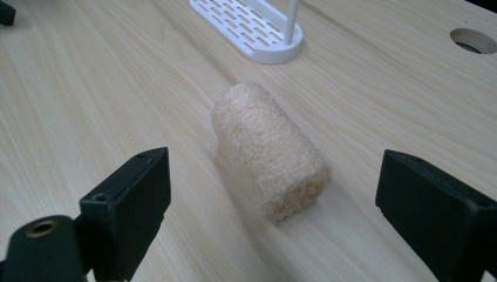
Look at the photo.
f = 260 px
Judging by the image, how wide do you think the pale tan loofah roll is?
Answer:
Around 0.044 metres, I'd say.
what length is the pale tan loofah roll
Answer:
0.088 metres, roughly.
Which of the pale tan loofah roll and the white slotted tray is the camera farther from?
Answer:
The white slotted tray.
